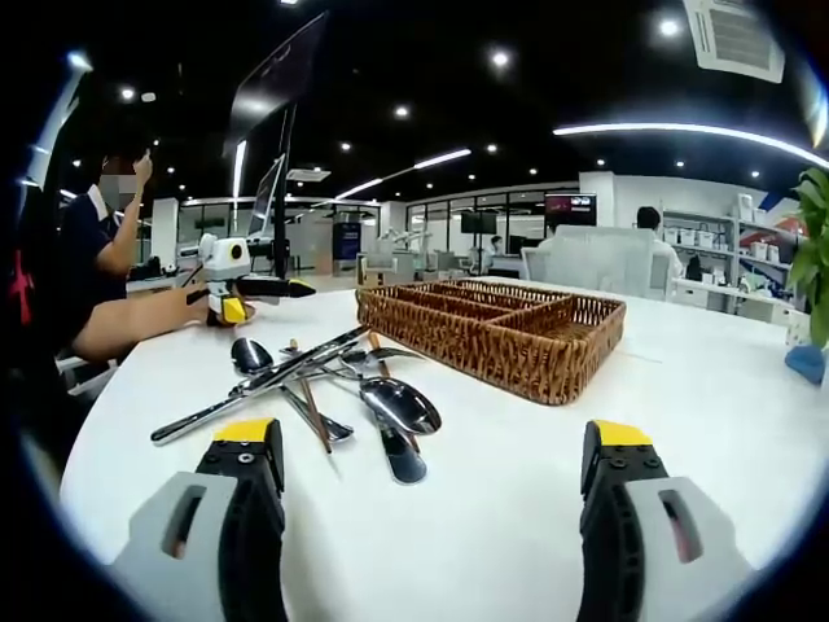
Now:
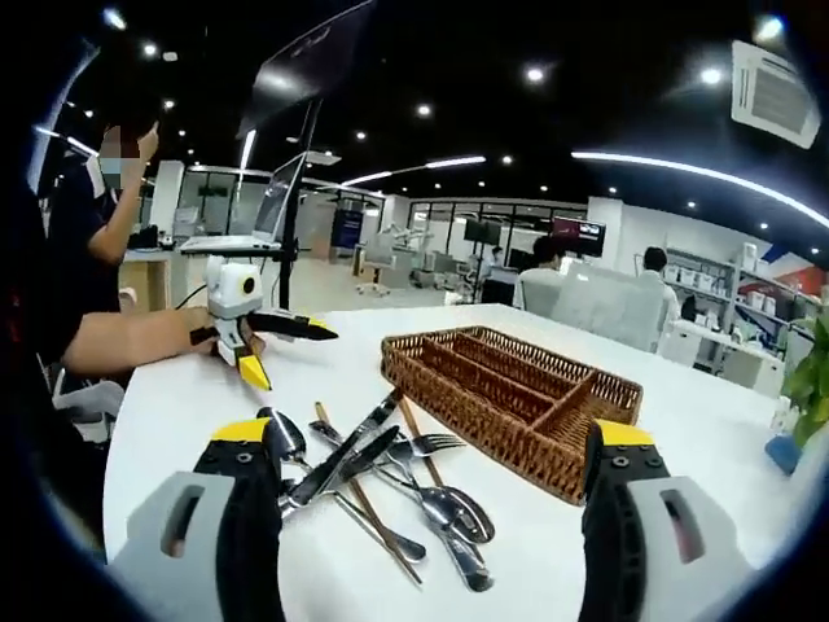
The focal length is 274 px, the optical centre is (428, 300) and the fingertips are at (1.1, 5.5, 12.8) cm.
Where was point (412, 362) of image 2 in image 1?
[378, 296]
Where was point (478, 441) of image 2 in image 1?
[438, 353]
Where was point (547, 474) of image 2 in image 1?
[506, 371]
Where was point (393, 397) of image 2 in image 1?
[361, 329]
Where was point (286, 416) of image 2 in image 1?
[259, 343]
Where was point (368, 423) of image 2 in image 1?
[332, 343]
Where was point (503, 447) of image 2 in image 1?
[460, 352]
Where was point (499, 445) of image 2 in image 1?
[456, 350]
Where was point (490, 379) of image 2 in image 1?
[456, 306]
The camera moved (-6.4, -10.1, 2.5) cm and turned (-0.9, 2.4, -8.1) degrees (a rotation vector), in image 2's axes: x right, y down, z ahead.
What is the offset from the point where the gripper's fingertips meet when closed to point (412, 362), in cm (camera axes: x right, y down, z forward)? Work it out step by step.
Same point in image 1: (378, 296)
Lens distortion: small
With the camera's turn undone = (378, 296) rotated by (0.9, -2.4, 8.1) degrees = (367, 284)
Shift in y = 284 − 362 = -78 px
Pixels from centre = 284 − 300 = -16 px
Depth = (focal length × move down − pixels from centre × move ahead) ÷ shift = (274 × (-10.1) − (-16) × 2.5) ÷ (-78) = (-2767.4 − (-40)) ÷ (-78) = -2727.4 ÷ (-78) = 35.0 cm
Right of the camera = (x − centre x) × depth ÷ focal length = (412 − 428) × 35.0 ÷ 274 = -2.0 cm
Down from the camera = (y − centre y) × depth ÷ focal length = (362 − 300) × 35.0 ÷ 274 = 7.9 cm
Offset = (right, down, depth) − fingertips = (-2.0, 7.9, 35.0) − (1.1, 5.5, 12.8) = (-3.1, 2.4, 22.2) cm
Would the fingertips close on that exact spot? no
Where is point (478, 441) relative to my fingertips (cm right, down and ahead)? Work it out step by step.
Same point in image 1: (438, 353)
Lens distortion: too large to triangulate
Depth ≈ 26.4 cm
Right of the camera ≈ 5.4 cm
Down from the camera ≈ 15.1 cm
Offset = (right, down, depth) − fingertips = (5.4, 15.1, 26.4) − (1.1, 5.5, 12.8) = (4.3, 9.6, 13.6) cm
Would the fingertips close on that exact spot? no
